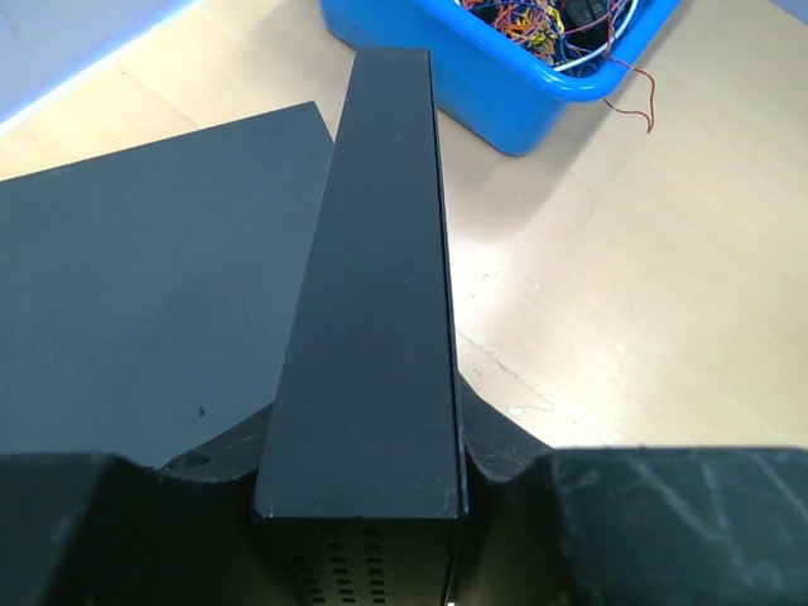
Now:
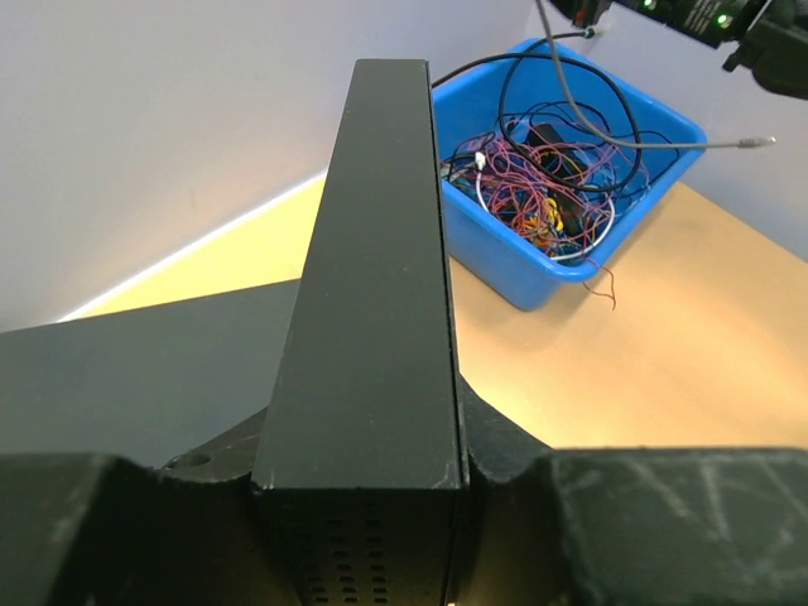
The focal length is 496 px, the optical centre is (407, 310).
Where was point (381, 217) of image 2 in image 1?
moved
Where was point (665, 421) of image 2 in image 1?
[700, 284]
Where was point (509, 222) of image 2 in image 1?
[490, 24]
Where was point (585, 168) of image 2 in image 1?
out of view
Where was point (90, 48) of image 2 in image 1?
out of view
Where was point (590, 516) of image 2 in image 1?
on the gripper
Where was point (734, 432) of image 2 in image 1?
[784, 291]
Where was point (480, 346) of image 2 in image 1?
[460, 211]
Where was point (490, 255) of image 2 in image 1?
[463, 75]
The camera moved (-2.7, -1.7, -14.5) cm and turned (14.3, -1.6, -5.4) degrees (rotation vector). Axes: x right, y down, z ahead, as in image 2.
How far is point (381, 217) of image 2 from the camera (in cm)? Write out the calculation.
Match in image 1: it moved, so can't triangulate
Estimated depth ≈ 11.1 cm
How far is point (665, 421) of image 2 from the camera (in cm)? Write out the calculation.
Match in image 1: (700, 284)
Lens distortion: small
Corrected for the turn = (700, 284) rotated by (-14.3, 1.6, 5.4) degrees = (722, 440)
Disparity in x = 722 - 665 = 57 px
Pixels from centre = 722 - 407 = 315 px
Depth = (focal length × move right - pixels from centre × move ahead) / disparity = (496 × (-2.7) - 315 × (-14.5)) / 57 = (-1339.2 - (-4567.5)) / 57 = 3228.3 / 57 = 56.6 cm
